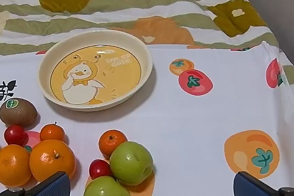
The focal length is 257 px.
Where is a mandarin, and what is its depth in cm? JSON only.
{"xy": [112, 143], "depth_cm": 33.1}
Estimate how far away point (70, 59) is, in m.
0.47
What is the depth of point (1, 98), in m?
0.41
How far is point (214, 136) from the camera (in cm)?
37.2
